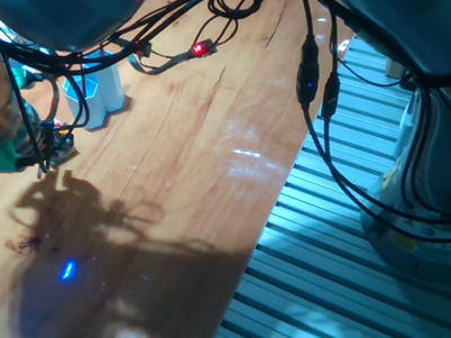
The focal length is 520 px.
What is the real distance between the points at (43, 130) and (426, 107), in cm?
53.7
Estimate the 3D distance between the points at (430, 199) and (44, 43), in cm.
51.9
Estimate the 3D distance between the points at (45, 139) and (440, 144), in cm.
55.3
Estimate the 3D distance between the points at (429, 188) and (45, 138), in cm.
54.5
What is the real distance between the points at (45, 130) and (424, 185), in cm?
54.2
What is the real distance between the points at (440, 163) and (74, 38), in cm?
48.0
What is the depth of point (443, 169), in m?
0.661
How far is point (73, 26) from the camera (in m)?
0.449
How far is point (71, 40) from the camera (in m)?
0.464
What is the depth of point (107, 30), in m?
0.478
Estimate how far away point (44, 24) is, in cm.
44.2
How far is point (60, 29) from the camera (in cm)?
44.9
